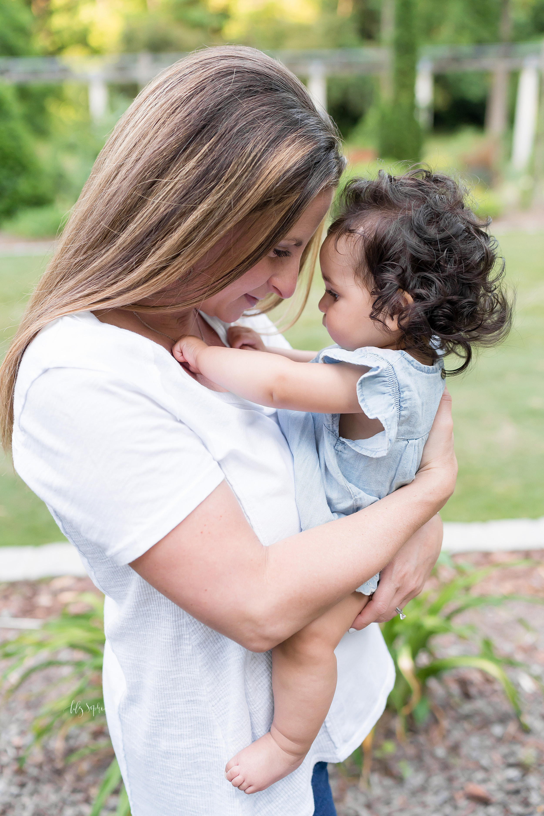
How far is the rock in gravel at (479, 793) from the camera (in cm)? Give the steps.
Edge pixels: (463, 788), (492, 798)
Real size ≈ 10.1 cm
Size in the image = √((492 - 463)² + (798 - 788)²) = 31 px
Focal length ≈ 660 px
Distance = focal length · real size / size in the image = 660 · 10.1 / 31 = 215.0 cm
